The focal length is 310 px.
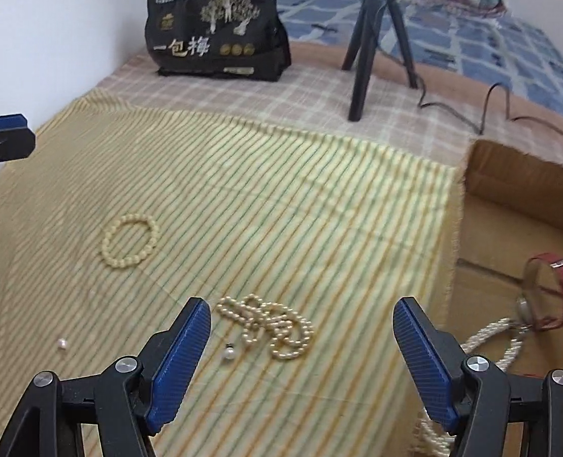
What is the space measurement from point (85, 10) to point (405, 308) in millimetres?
644

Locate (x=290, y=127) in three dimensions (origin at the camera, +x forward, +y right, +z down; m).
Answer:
(0.335, 0.009, -0.112)

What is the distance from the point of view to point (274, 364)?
190 millimetres

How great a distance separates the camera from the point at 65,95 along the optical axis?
1.417 ft

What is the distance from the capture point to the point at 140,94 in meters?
0.422

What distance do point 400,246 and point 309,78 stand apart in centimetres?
29.0

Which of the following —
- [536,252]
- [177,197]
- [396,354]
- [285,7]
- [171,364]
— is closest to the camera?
[171,364]

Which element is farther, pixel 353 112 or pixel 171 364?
pixel 353 112

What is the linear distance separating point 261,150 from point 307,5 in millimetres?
710

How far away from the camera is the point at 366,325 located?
0.200m

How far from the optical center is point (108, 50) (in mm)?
472

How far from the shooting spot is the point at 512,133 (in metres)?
0.314

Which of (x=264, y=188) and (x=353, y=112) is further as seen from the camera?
(x=353, y=112)

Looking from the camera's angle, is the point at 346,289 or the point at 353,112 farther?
the point at 353,112

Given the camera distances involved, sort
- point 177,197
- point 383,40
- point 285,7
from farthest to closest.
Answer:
1. point 285,7
2. point 383,40
3. point 177,197

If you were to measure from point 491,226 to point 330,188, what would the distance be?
149mm

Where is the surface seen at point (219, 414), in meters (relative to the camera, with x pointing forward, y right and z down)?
(0.173, -0.042, 0.120)

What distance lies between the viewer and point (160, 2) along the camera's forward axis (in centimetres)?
37.1

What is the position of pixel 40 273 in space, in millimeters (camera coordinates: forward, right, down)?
(246, -245, 47)

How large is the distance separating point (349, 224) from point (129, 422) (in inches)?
8.72

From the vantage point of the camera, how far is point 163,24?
393 millimetres

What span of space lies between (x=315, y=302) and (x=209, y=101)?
0.303m

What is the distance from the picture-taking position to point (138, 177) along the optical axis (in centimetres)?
30.6
